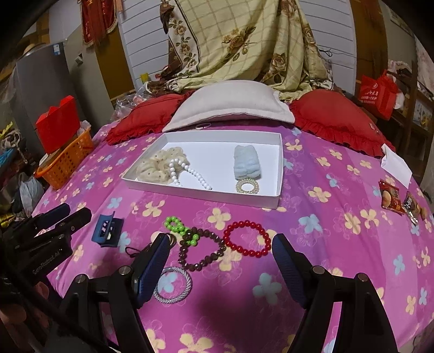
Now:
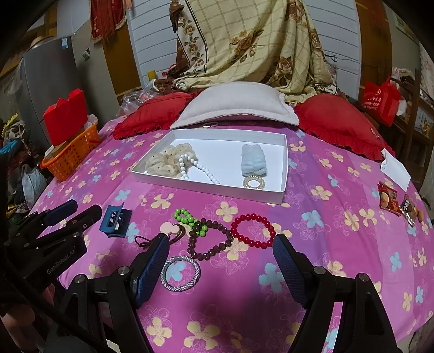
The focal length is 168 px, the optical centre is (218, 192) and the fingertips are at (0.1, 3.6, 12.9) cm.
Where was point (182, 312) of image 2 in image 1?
[174, 324]
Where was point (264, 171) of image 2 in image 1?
[258, 173]
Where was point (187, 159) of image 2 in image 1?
[177, 164]
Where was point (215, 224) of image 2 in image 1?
[206, 233]
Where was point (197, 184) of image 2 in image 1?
[188, 190]
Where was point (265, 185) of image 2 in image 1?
[260, 188]
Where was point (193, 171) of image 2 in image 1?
[184, 176]
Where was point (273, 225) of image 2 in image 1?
[268, 232]
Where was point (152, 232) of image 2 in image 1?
[144, 241]
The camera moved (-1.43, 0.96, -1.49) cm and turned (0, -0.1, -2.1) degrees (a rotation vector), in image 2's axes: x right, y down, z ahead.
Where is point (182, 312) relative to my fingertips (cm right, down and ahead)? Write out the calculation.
In image 1: (174, 324)
Lens distortion: too large to triangulate
Depth ≈ 17.4 cm
Right of the camera ≈ -4.7 cm
Down from the camera ≈ 15.5 cm
From the fingertips = (right, down, depth) − fingertips = (-4.7, 15.5, 17.4) − (0.1, 3.6, 12.9) = (-4.8, 11.9, 4.5) cm
Would closing now pinch that exact spot? no
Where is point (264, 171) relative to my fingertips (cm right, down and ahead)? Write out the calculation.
In image 1: (258, 173)
Lens distortion: small
With the camera's turn undone = (258, 173) rotated by (0, 0.1, 2.1) degrees = (259, 174)
Parallax in x = 259 − 264 = -5 px, too small to triangulate
Depth ≈ 31.4 cm
Right of the camera ≈ 8.8 cm
Down from the camera ≈ -4.2 cm
From the fingertips = (right, down, depth) − fingertips = (8.8, -4.2, 31.4) − (0.1, 3.6, 12.9) = (8.7, -7.8, 18.5) cm
Would closing now pinch that exact spot? no
